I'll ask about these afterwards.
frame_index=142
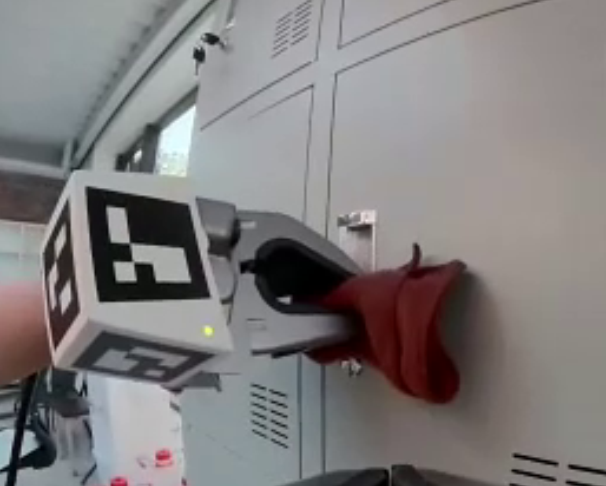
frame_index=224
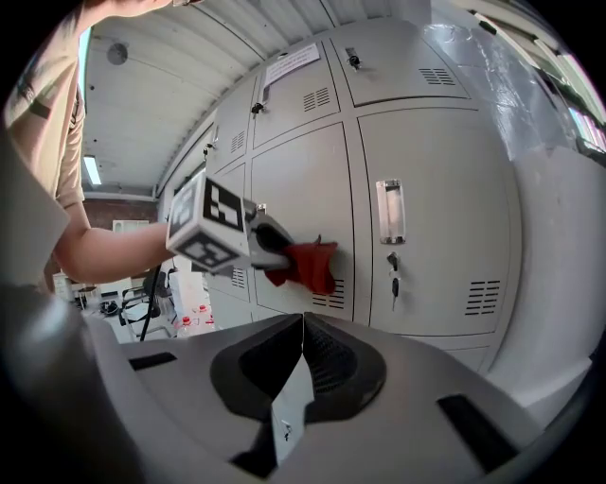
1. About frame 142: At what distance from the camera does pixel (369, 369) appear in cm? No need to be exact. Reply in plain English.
Roughly 27 cm.
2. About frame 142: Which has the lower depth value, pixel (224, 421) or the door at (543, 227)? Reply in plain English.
The closer one is the door at (543, 227).
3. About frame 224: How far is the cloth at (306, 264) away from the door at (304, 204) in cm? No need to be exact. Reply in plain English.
I'd say 13 cm.
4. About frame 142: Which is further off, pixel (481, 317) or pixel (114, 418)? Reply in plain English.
Pixel (114, 418) is more distant.
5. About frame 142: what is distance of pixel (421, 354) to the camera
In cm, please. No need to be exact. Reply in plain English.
18 cm.
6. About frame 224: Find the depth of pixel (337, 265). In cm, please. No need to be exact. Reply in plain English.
Its depth is about 26 cm.
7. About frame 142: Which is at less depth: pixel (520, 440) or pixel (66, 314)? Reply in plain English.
Pixel (66, 314) is in front.
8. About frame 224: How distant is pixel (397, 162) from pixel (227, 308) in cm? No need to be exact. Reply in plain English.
It's about 63 cm.
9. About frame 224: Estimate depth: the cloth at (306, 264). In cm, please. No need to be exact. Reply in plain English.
Roughly 22 cm from the viewpoint.
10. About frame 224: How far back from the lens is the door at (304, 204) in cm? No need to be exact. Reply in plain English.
Close to 29 cm.
